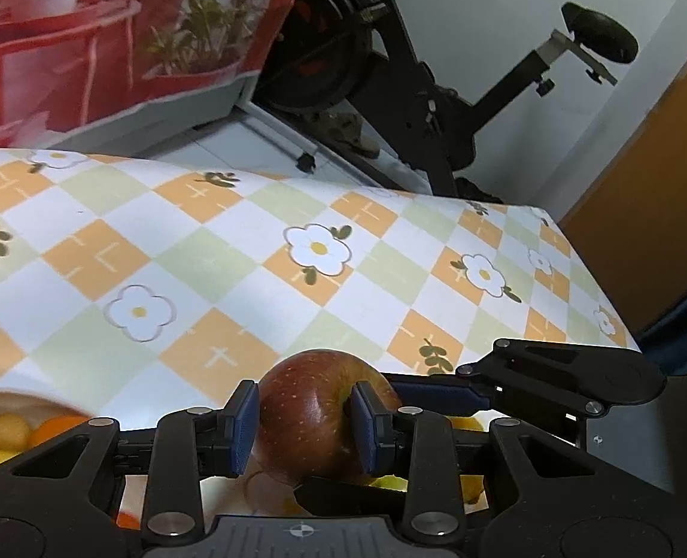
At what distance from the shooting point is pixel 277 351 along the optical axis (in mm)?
260

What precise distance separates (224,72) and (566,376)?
103.3cm

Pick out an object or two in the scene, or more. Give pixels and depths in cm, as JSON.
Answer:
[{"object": "checked tabletop", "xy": [204, 265], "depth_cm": 27.7}]

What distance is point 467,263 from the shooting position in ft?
1.331

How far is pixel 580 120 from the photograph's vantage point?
45.08 inches

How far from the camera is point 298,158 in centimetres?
118.4

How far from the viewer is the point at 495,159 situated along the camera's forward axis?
1.328 metres

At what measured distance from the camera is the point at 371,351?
11.44 inches

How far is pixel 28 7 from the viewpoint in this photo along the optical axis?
41.3 cm

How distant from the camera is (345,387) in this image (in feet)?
0.470

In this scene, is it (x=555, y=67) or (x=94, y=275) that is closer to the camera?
(x=94, y=275)

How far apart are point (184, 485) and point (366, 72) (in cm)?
122.0

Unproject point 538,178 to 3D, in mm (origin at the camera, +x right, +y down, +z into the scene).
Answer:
(621, -315, 1301)

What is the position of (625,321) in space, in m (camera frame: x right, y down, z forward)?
(0.605, 0.087, 0.815)

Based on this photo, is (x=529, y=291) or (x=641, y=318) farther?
(x=641, y=318)

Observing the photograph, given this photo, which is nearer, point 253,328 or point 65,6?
point 253,328

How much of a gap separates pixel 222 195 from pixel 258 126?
96.9cm

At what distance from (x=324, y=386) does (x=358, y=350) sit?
146mm
